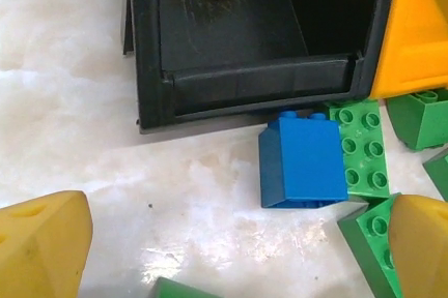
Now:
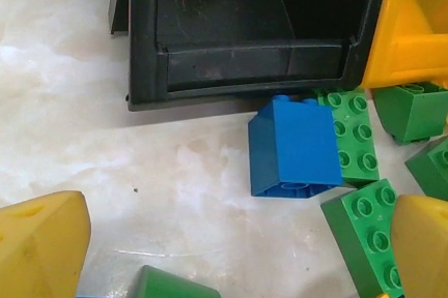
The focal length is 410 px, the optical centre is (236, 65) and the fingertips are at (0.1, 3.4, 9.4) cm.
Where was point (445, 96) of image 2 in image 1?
out of view
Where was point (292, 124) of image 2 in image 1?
[300, 142]
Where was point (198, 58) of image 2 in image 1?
[204, 82]
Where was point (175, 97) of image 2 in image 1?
[183, 120]
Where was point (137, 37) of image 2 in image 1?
[143, 69]
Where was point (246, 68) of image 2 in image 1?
[252, 89]
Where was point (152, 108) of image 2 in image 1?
[162, 130]
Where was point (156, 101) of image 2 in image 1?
[164, 125]
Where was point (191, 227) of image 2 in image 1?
[203, 239]
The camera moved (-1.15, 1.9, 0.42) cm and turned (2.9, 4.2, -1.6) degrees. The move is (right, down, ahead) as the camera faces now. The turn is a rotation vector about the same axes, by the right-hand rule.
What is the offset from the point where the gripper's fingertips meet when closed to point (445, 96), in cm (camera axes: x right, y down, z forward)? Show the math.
Same point in image 1: out of view, so can't triangulate
Depth ≈ 23.5 cm
Right of the camera = (x - centre x) × depth / focal length = (445 - 236) × 23.5 / 410 = 12.0 cm
Down from the camera = (y - centre y) × depth / focal length = (96 - 65) × 23.5 / 410 = 1.8 cm
Offset = (right, down, depth) - fingertips = (12.0, 1.8, 23.5) - (0.1, 3.4, 9.4) = (11.9, -1.6, 14.1) cm
Would the fingertips close on that exact spot? no
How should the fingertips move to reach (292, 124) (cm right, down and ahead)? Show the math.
Same point in image 1: (300, 142)
Lens distortion: small
Without the rotation = (300, 142) rotated by (-2.9, -4.2, 1.6) degrees = (268, 164)
Disparity in y = 164 - 124 = 40 px
Pixels from centre = 164 - 65 = 99 px
Depth = (focal length × move down - pixels from centre × move ahead) / disparity = (410 × 1.9 - 99 × 0.42) / 40 = (779 - 41.58) / 40 = 737.42 / 40 = 18.4 cm
Right of the camera = (x - centre x) × depth / focal length = (292 - 236) × 18.4 / 410 = 2.5 cm
Down from the camera = (y - centre y) × depth / focal length = (124 - 65) × 18.4 / 410 = 2.6 cm
Offset = (right, down, depth) - fingertips = (2.5, 2.6, 18.4) - (0.1, 3.4, 9.4) = (2.4, -0.8, 9.0) cm
Would the fingertips close on that exact spot? no
